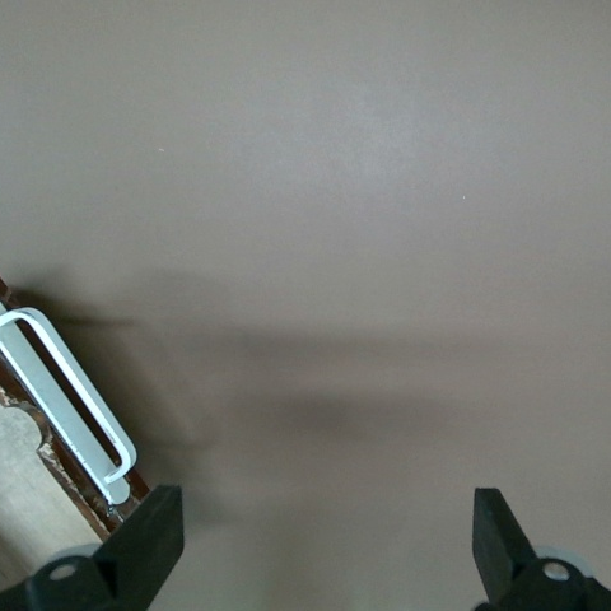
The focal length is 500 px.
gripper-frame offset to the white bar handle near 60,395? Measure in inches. Move the gripper 9.9 inches left, 2.6 inches down and 10.4 inches forward.
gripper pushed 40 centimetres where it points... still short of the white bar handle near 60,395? no
